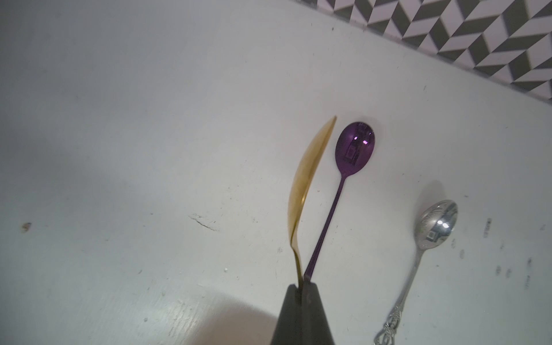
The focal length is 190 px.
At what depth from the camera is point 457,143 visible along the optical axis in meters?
0.243

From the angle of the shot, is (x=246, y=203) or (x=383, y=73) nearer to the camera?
(x=246, y=203)

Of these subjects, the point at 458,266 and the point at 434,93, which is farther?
the point at 434,93

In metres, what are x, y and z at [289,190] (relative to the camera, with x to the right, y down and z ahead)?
(0.005, 0.013, 0.228)

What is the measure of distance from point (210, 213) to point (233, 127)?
10.2 cm

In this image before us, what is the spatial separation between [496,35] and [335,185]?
0.263m

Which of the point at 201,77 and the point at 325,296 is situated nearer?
the point at 325,296

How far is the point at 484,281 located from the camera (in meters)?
0.216

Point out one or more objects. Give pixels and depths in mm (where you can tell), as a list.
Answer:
- gold spoon (304,182)
- silver spoon (438,223): 215 mm

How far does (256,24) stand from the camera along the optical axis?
0.270m

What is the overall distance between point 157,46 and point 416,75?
35.2 centimetres

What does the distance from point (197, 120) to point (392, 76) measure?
26.2 centimetres

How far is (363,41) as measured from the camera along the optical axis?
269 mm

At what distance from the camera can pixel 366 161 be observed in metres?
0.224

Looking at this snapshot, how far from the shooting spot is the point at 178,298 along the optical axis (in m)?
0.209

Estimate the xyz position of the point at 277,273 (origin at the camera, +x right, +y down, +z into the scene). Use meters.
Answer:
(-0.008, 0.097, 0.213)

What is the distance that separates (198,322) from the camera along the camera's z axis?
0.674ft

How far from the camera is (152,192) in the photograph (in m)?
0.227
